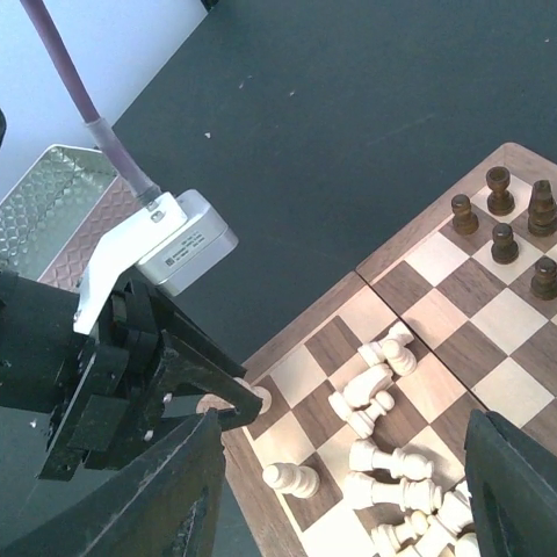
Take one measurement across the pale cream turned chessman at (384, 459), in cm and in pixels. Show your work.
Real size ≈ 4.3 cm
Endpoints: (349, 453), (433, 468)
Apparent size = √((433 − 349)² + (468 − 453)²) = 85 px
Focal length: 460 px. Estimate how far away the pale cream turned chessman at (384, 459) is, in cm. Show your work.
Depth = focal length × real size ÷ apparent size = 460 × 4.3 ÷ 85 = 23.3 cm
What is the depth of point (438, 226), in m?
0.303
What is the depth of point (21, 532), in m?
0.342
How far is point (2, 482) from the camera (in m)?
0.374
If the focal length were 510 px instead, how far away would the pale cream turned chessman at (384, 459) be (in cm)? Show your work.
Depth = focal length × real size ÷ apparent size = 510 × 4.3 ÷ 85 = 25.8 cm
